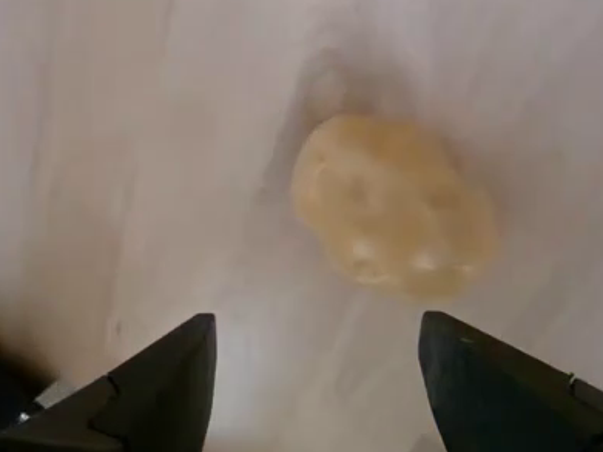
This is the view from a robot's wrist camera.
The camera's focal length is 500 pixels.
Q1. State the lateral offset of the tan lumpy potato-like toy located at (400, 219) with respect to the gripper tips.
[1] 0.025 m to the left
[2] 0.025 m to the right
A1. [2] 0.025 m to the right

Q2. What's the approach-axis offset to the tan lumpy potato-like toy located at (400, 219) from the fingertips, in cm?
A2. 2.3 cm.

